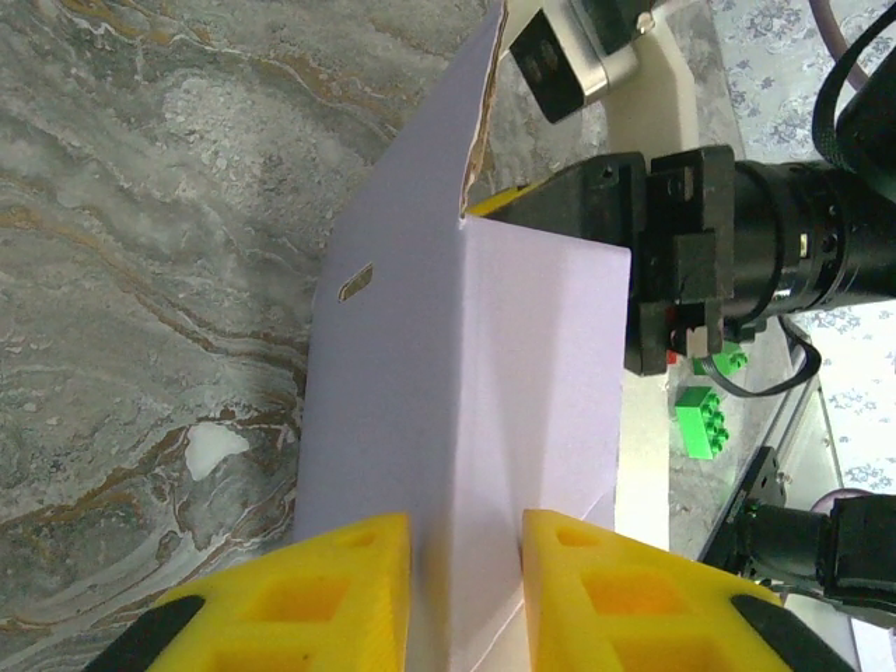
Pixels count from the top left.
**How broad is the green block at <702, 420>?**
3.4 cm

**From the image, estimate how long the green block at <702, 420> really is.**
5.7 cm

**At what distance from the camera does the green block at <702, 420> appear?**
41.8 cm

